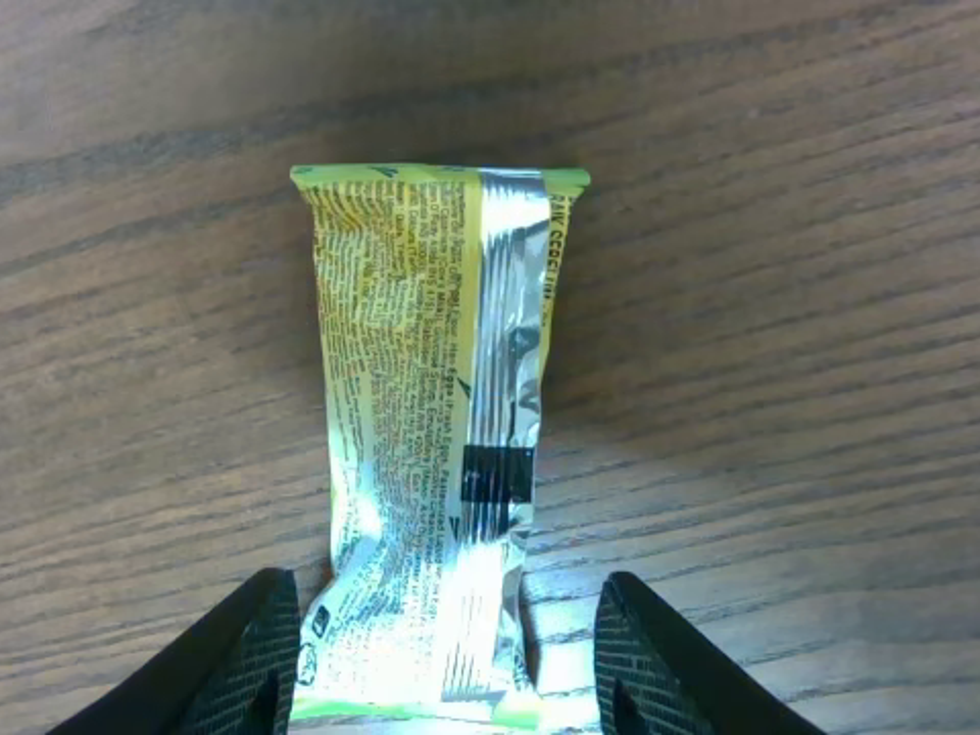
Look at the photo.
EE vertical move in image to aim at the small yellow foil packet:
Up.
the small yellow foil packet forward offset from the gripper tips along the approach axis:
1.7 inches.
